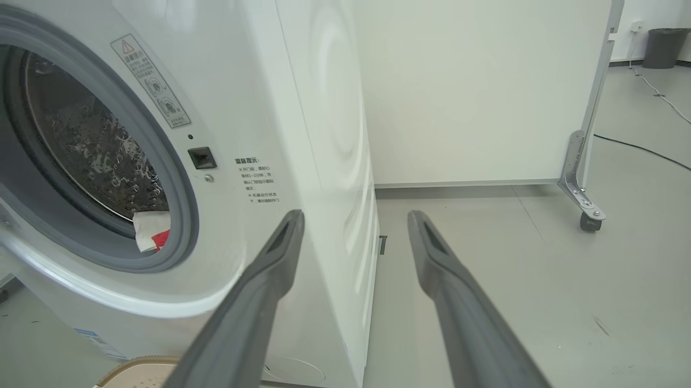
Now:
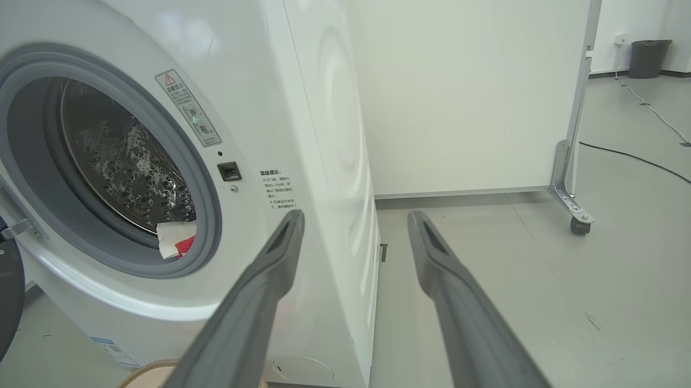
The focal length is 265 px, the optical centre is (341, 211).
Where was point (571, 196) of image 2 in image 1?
[582, 190]
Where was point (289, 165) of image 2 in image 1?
[269, 153]
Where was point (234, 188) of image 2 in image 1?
[209, 178]
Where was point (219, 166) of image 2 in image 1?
[190, 151]
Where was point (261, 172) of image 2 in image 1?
[236, 160]
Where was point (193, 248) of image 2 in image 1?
[169, 241]
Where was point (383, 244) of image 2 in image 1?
[382, 236]
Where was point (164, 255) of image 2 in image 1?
[141, 248]
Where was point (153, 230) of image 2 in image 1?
[132, 220]
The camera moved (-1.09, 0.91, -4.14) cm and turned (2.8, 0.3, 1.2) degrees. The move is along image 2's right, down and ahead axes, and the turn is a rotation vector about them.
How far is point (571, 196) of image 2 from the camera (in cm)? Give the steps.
Match in image 1: (582, 190)
Lens distortion: too large to triangulate
Depth by eye ≈ 85.3 cm
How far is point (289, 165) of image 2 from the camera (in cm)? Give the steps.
Match in image 1: (269, 153)
Lens distortion: small
Without the rotation = (269, 153) rotated by (-2.8, -0.3, -1.2) degrees = (267, 168)
Disparity in x = 267 - 289 = -22 px
Pixels from centre = 267 - 341 = -74 px
Depth = (focal length · move right - pixels from centre · move ahead) / disparity = (265 · (-1.09) - (-74) · (-4.14)) / (-22) = (-288.85 - 306.36) / (-22) = -595.21 / (-22) = 27.1 cm
